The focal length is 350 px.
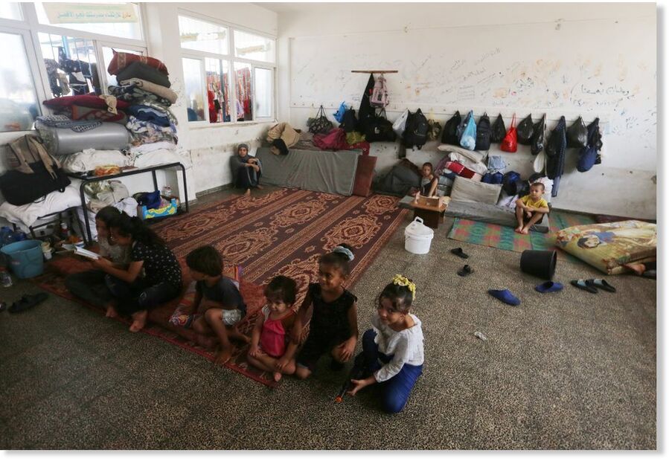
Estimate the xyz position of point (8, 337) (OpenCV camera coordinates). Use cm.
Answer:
(-201, 66, 217)

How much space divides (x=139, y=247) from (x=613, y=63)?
5667mm

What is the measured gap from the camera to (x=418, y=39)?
17.1 feet

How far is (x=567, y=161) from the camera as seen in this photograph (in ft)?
16.2

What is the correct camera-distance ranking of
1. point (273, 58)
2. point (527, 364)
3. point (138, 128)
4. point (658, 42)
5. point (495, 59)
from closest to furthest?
point (658, 42), point (527, 364), point (138, 128), point (495, 59), point (273, 58)

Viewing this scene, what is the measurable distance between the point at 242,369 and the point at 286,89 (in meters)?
5.52

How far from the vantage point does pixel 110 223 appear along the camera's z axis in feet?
7.33

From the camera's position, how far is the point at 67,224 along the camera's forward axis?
11.7 ft

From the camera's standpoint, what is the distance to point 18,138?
10.1 feet

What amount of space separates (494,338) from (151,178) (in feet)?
14.1

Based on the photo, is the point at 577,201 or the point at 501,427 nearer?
the point at 501,427

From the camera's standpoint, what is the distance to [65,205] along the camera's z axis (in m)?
3.28

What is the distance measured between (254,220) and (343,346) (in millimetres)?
2679

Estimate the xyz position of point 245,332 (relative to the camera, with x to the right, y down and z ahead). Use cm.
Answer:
(-58, 67, 229)

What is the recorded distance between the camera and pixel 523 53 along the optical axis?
4.76m

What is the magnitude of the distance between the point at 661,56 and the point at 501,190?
136 inches

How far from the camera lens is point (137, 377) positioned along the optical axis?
1.91 meters

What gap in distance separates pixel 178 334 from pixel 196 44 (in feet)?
13.8

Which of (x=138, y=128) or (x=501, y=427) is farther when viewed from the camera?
(x=138, y=128)

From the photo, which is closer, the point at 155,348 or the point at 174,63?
the point at 155,348

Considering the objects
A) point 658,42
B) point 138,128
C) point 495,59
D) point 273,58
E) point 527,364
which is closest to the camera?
point 658,42

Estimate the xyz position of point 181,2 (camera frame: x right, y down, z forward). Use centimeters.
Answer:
(-186, -278, 429)

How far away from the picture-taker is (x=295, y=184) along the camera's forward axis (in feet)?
18.8
